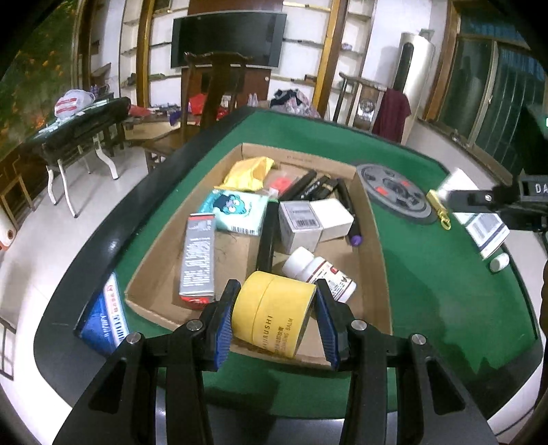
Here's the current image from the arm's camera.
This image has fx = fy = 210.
<question>Which one is deeper in the image, pixel <431, 141> or pixel <274, 237>?
A) pixel <274, 237>
B) pixel <431, 141></question>
<answer>B</answer>
<question>What's the camera depth reading for pixel <181, 62>?
A) 729.3 centimetres
B) 1575.7 centimetres
C) 156.2 centimetres
D) 337.6 centimetres</question>
<answer>C</answer>
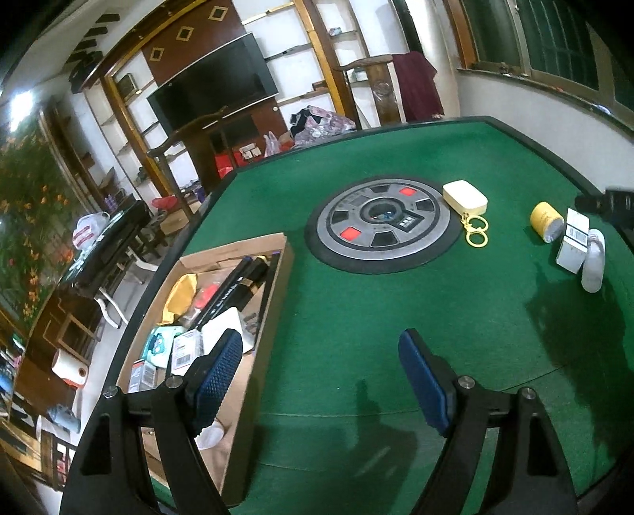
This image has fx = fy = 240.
<question>Which one is deeper in the image, pixel <468, 340> or pixel <425, 369>?
A) pixel <468, 340>
B) pixel <425, 369></question>
<answer>A</answer>
<question>What's the camera depth reading for pixel <501, 294>?
A) 29.8 centimetres
B) 19.0 centimetres
C) 46.7 centimetres</question>
<answer>B</answer>
